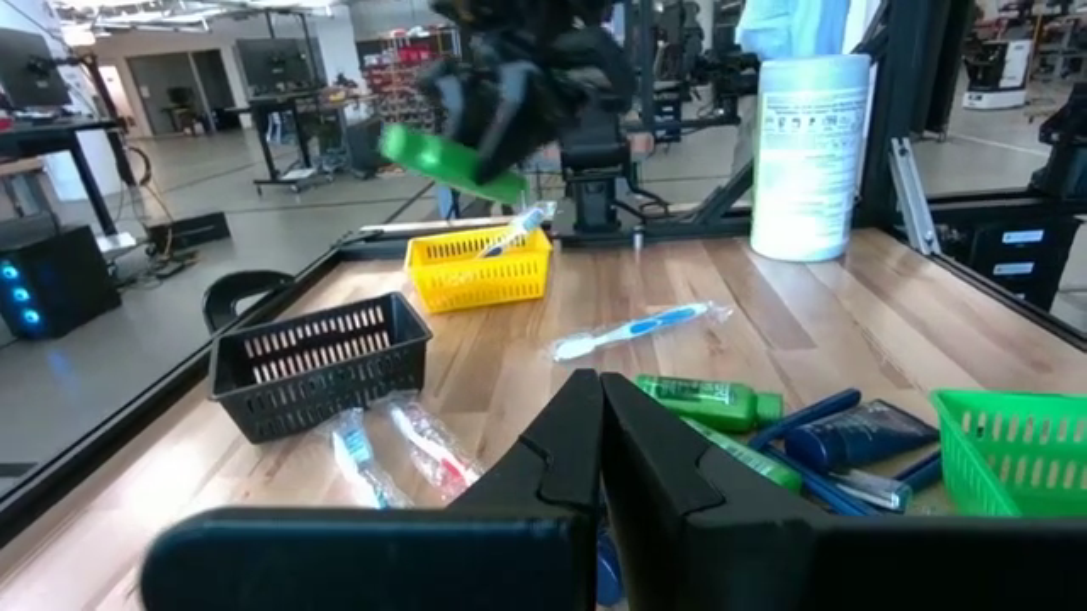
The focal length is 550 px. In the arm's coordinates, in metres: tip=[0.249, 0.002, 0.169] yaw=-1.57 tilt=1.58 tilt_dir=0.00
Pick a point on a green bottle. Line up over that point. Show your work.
Green bottle: pixel (726, 406)
Going straight down, the gripper lands: below the image
Offset right in the image ≈ 0.096 m
Offset up in the image ≈ 0.218 m
Image right, in the arm's axes = (cos(yaw), sin(yaw)) = (cos(-1.57), sin(-1.57)) = (0.001, -1.000)
Image up, in the arm's axes = (-sin(yaw), cos(yaw)) = (1.000, 0.001)
Move = offset right × image right + offset up × image up = 0.096 × (0.001, -1.000) + 0.218 × (1.000, 0.001) = (0.218, -0.096) m
Goal = tip + move = (0.249, 0.002) + (0.218, -0.096) = (0.467, -0.094) m
Distance to move = √(0.218² + (-0.096)²) = 0.238 m
Lined up already (within 0.02 m)? 0.238 ≥ 0.02, so no
